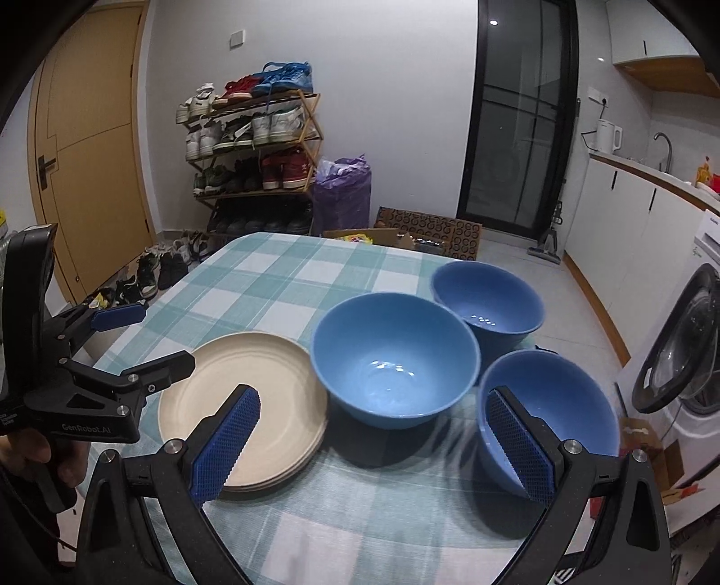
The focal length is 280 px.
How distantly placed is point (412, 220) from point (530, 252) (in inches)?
42.34

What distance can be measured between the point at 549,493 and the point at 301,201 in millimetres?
1399

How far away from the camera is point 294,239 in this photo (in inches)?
25.37

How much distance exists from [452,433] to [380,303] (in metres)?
0.174

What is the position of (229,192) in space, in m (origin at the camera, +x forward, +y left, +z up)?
(1.098, 0.680, 0.565)

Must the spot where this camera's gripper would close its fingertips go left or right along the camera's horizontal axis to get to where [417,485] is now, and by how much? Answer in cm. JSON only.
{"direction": "right", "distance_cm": 4.3}

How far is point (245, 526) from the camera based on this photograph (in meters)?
0.179

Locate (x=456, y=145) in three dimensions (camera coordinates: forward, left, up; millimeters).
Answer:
(1005, -364, 725)

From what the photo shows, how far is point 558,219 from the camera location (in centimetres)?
153.1

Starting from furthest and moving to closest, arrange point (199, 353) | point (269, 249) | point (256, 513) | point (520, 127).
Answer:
point (520, 127)
point (269, 249)
point (199, 353)
point (256, 513)

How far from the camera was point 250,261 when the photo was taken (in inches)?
21.93

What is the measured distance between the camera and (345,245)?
62.5 cm

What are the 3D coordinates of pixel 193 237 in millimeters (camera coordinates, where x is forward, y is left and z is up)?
(1407, 1110, 461)

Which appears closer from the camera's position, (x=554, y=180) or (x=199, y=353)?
(x=199, y=353)

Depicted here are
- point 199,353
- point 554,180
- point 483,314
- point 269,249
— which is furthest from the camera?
point 554,180

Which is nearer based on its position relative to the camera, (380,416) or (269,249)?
(380,416)

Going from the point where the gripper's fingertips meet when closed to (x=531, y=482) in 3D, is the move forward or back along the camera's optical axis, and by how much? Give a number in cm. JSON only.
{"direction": "back", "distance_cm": 6.4}

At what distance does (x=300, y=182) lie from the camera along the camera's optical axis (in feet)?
3.387

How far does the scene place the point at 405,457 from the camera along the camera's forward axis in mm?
257

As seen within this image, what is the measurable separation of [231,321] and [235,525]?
1.013ft

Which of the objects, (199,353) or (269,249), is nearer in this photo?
(199,353)

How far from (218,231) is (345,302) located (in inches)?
49.46

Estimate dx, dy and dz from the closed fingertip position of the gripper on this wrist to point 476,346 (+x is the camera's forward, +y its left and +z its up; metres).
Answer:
(0.133, -0.103, 0.001)

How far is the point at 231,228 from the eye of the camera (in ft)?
3.842

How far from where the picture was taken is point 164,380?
124 millimetres

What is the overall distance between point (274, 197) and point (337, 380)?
1.290 meters

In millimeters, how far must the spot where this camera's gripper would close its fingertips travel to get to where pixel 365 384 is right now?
198
